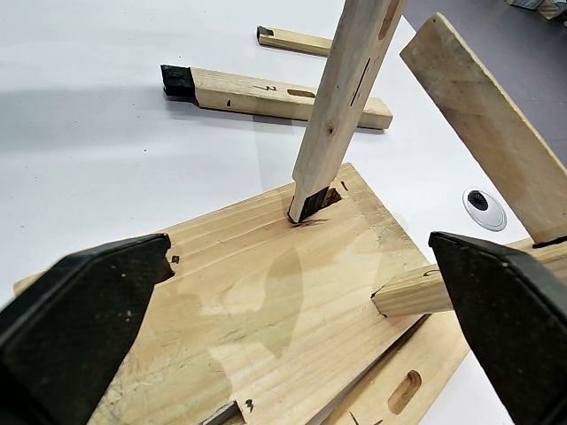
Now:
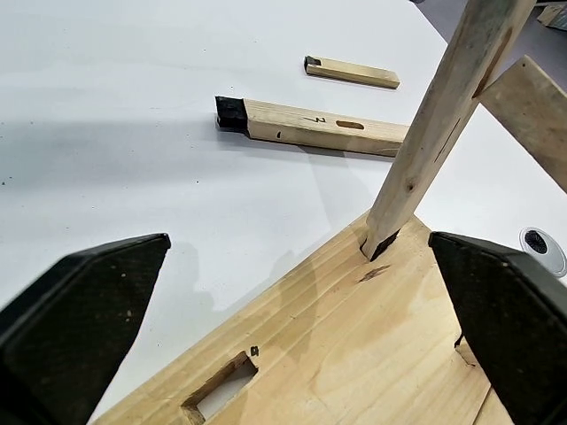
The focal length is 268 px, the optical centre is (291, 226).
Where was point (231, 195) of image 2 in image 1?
[180, 163]
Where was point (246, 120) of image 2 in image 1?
[193, 88]
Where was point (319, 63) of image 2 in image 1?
[271, 33]
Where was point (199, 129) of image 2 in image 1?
[146, 99]
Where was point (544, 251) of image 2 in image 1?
[485, 208]
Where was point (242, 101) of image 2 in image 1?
[189, 69]
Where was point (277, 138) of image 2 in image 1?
[227, 107]
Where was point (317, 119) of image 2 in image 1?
[268, 88]
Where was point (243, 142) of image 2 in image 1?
[192, 112]
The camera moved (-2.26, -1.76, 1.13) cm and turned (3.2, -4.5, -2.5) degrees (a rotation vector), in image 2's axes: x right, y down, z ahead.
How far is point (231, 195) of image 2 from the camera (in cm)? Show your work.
Same point in image 1: (180, 163)
Lens distortion: small
With the camera's turn undone = (180, 163) rotated by (-3.2, 4.5, 2.5) degrees = (207, 176)
Disparity in x = 207 - 231 = -24 px
Pixels from centre = 207 - 291 = -84 px
Depth = (focal length * move right - pixels from centre * move ahead) / disparity = (268 * (-2.26) - (-84) * 1.13) / (-24) = (-605.68 - (-94.92)) / (-24) = -510.76 / (-24) = 21.3 cm
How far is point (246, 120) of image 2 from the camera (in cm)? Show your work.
Same point in image 1: (193, 88)
Lens distortion: small
With the camera's turn undone = (193, 88) rotated by (-3.2, 4.5, 2.5) degrees = (224, 106)
Disparity in x = 224 - 246 = -22 px
Pixels from centre = 224 - 291 = -67 px
Depth = (focal length * move right - pixels from centre * move ahead) / disparity = (268 * (-2.26) - (-67) * 1.13) / (-22) = (-605.68 - (-75.71)) / (-22) = -529.97 / (-22) = 24.1 cm
